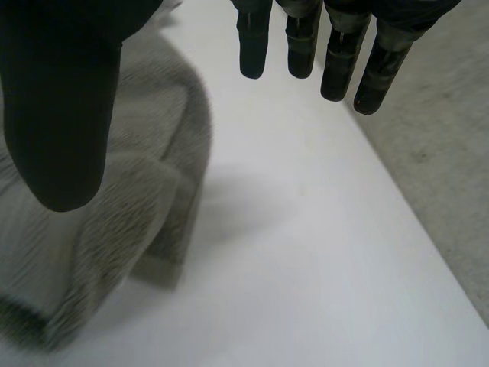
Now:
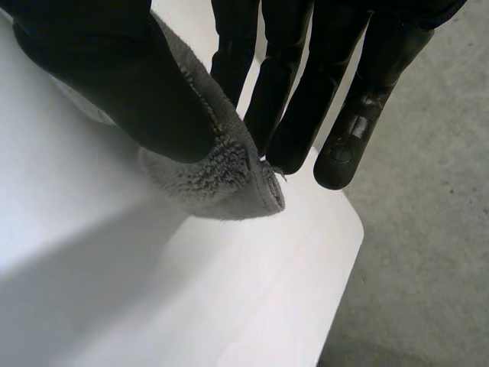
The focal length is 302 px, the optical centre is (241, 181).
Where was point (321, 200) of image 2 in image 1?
[464, 346]
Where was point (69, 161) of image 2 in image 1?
[165, 319]
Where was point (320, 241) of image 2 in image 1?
out of view
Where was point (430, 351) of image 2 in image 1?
out of view
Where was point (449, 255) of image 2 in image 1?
out of view
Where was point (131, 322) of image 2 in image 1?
out of view
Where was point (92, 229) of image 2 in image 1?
out of view
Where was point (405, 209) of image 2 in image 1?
out of view
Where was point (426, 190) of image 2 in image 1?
out of view
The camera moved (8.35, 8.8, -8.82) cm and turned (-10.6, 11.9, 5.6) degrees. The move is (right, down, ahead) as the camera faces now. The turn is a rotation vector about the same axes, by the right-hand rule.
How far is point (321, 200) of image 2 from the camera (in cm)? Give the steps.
Same point in image 1: (464, 346)
Lens distortion: small
With the camera's turn undone = (464, 346) rotated by (10.6, -11.9, -5.6) degrees = (378, 250)
Disparity in x = 378 - 321 = 57 px
Pixels from centre = 378 - 241 = 137 px
Depth = (focal length · move right - pixels from centre · move ahead) / disparity = (302 · 8.35 - 137 · (-8.82)) / 57 = (2521.7 - (-1208.34)) / 57 = 3730.04 / 57 = 65.4 cm
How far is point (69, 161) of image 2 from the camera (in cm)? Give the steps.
Same point in image 1: (165, 319)
Lens distortion: small
With the camera's turn undone = (165, 319) rotated by (10.6, -11.9, -5.6) degrees = (113, 273)
Disparity in y = 273 - 161 = 112 px
Pixels from centre = 273 - 181 = 92 px
Depth = (focal length · move down - pixels from centre · move ahead) / disparity = (302 · 8.8 - 92 · (-8.82)) / 112 = (2657.6 - (-811.44)) / 112 = 3469.04 / 112 = 31.0 cm
